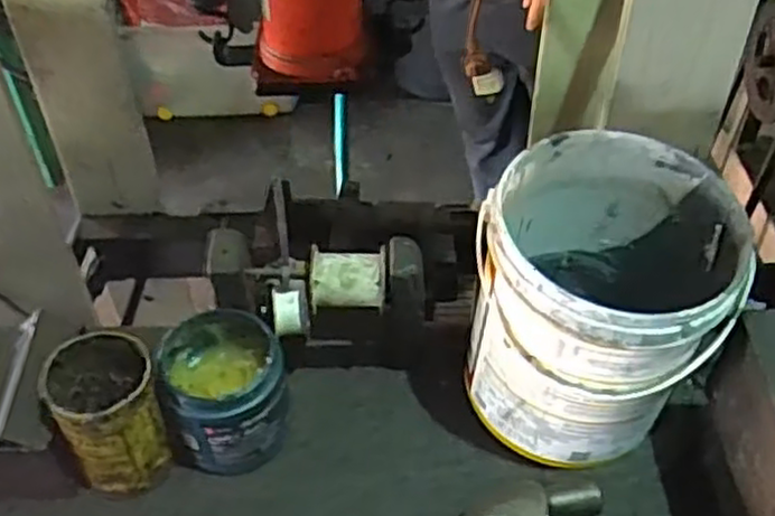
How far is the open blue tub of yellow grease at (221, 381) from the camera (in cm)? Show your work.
Endpoints: (221, 308), (221, 475)
True span ≈ 13.0 cm
Span in pixels = 475 - 308 = 167 px
Focal length ≈ 810 px
Depth = focal length · true span / span in pixels = 810 · 13.0 / 167 = 63.1 cm
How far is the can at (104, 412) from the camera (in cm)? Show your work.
Endpoints: (88, 331), (121, 495)
True span ≈ 12.5 cm
Span in pixels = √((121 - 88)² + (495 - 331)²) = 167 px
Depth = focal length · true span / span in pixels = 810 · 12.5 / 167 = 60.6 cm
